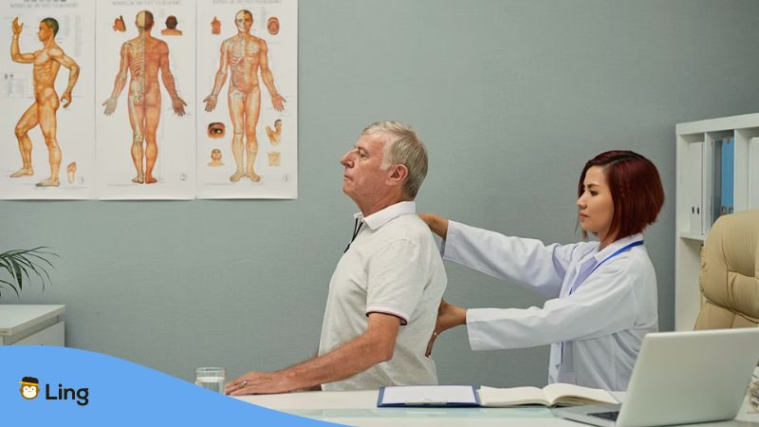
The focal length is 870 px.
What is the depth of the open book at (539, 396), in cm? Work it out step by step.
Opposite edges: (478, 398), (610, 392)
True span: about 28.9 cm
Apparent span = sqrt((610 - 478)^2 + (398 - 392)^2) = 132 px
Distance = focal length * true span / apparent span = 870 * 28.9 / 132 = 190.5 cm
